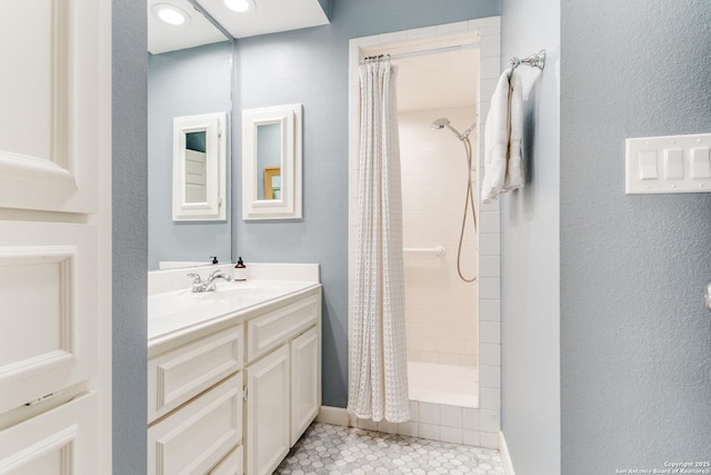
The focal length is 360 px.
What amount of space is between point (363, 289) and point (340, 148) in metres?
0.83

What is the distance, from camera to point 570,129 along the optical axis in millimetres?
886

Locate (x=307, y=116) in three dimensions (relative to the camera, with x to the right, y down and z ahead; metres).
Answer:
(-0.29, -0.73, 2.15)

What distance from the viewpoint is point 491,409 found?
188 centimetres

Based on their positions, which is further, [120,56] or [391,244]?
[391,244]

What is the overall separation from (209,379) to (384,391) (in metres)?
1.08

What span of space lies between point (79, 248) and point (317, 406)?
5.59 ft

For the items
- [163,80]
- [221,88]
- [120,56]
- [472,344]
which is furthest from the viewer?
[472,344]

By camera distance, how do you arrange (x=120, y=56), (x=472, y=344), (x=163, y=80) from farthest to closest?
(x=472, y=344), (x=163, y=80), (x=120, y=56)

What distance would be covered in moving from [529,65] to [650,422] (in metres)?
0.99

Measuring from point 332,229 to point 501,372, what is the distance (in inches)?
46.5

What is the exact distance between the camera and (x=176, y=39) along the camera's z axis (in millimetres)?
1811

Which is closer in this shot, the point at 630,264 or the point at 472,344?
the point at 630,264

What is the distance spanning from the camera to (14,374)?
55cm

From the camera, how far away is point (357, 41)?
6.77 ft

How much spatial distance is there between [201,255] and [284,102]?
1.03 m

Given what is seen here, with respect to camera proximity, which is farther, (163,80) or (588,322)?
(163,80)

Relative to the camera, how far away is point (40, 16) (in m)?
0.59

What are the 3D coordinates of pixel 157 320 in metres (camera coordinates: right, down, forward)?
(-0.61, 0.26, 1.10)

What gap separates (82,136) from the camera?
0.66 metres

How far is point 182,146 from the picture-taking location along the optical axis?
1823 millimetres

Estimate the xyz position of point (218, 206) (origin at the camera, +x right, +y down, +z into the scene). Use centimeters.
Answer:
(-81, -18, 212)

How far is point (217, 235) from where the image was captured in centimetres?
210
